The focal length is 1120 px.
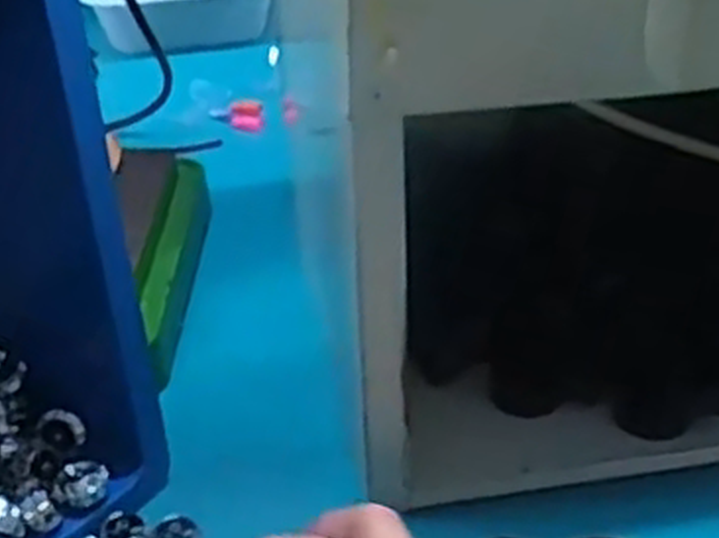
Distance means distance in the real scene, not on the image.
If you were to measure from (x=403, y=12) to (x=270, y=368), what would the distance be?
0.991 feet

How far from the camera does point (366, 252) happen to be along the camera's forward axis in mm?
458

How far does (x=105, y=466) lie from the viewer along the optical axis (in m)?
0.55

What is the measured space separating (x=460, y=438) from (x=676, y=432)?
0.11 meters

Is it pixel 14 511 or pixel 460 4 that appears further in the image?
pixel 14 511

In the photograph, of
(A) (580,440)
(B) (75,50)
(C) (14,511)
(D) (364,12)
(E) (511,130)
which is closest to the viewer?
(D) (364,12)

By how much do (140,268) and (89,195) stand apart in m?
0.19

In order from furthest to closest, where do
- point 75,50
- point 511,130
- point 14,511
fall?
point 511,130 > point 14,511 > point 75,50

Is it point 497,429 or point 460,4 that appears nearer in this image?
point 460,4

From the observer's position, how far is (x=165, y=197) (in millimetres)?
747

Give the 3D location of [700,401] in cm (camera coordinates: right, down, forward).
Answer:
(18.1, 7.1, 60.2)

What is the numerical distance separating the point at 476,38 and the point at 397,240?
0.09 m

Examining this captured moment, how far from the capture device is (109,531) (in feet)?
1.73

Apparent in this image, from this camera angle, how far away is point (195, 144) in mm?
906

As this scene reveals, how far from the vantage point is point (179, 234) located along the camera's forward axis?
28.50 inches

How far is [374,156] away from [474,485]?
7.88 inches

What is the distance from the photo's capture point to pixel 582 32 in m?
0.43

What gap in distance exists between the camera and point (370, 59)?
1.373ft

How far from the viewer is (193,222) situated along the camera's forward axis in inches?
29.19

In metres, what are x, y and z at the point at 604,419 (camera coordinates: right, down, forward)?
(0.129, 0.080, 0.597)

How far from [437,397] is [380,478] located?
9.5 centimetres

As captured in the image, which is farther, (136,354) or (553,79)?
(136,354)

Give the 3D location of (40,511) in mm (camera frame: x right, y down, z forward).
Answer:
(-150, 114, 516)
